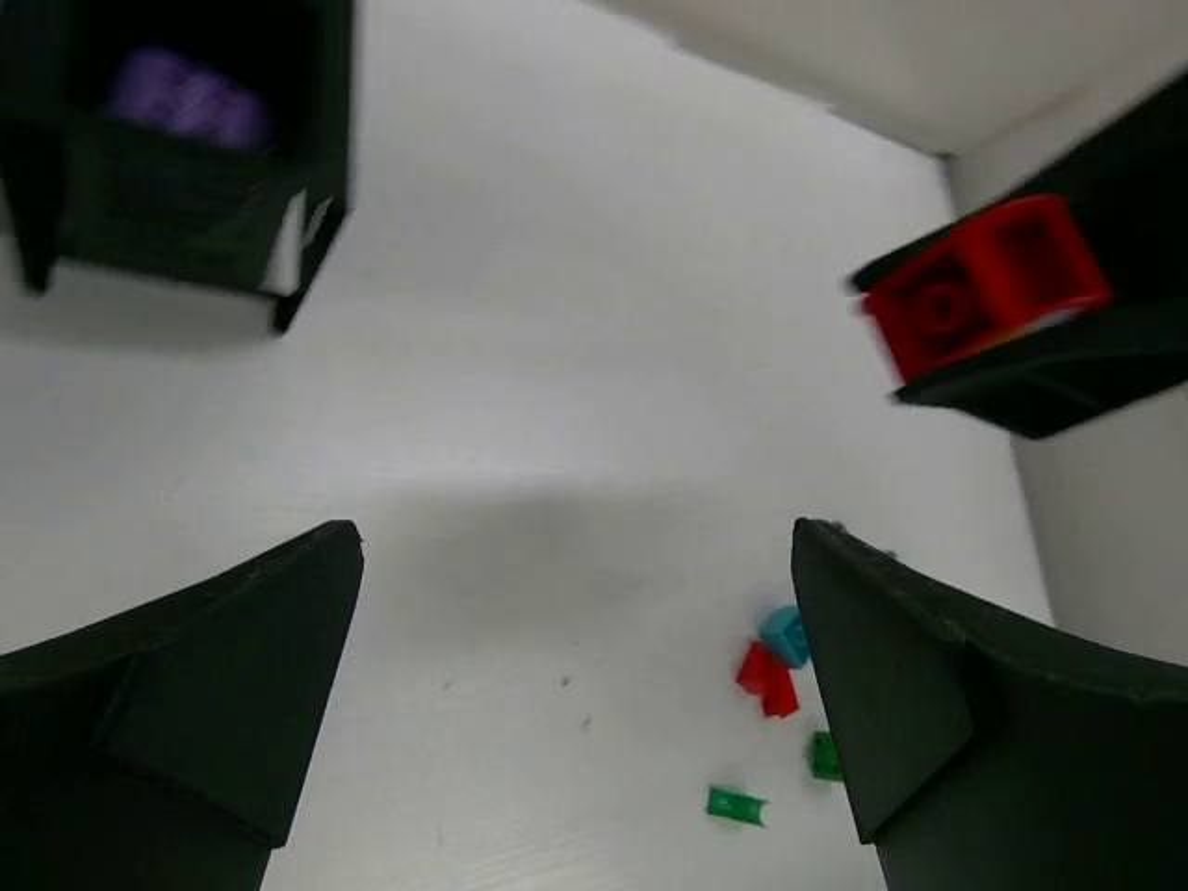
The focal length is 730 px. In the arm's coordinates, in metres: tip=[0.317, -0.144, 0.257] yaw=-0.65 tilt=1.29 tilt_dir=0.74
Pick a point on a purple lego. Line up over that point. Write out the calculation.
Purple lego: pixel (167, 91)
Where the gripper would land: (310, 640)
Error right in the picture ~ -0.099 m
Error up in the picture ~ 0.198 m
Picture right, in the arm's axes = (cos(yaw), sin(yaw)) = (cos(-0.65), sin(-0.65)) = (0.796, -0.605)
Picture up, in the arm's axes = (-sin(yaw), cos(yaw)) = (0.605, 0.796)
Move = error right * picture right + error up * picture up = -0.099 * (0.796, -0.605) + 0.198 * (0.605, 0.796) = (0.041, 0.218) m
Goal = tip + move = (0.317, -0.144) + (0.041, 0.218) = (0.358, 0.074) m
Length of the move = sqrt(0.041**2 + 0.218**2) = 0.222 m
Lined up to begin with (within 0.02 m)? 0.222 >= 0.02, so no
